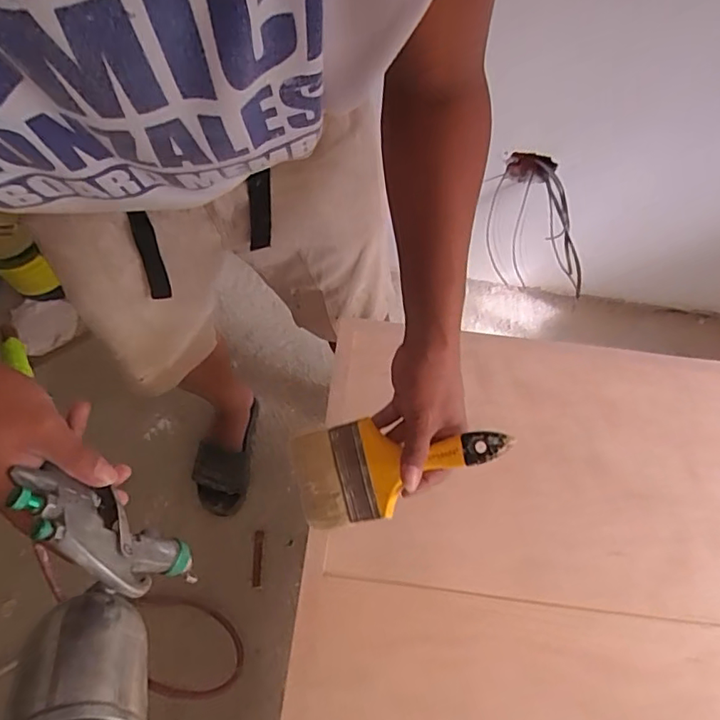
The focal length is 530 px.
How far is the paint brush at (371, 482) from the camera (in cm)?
51.5
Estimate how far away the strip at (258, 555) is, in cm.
115.8
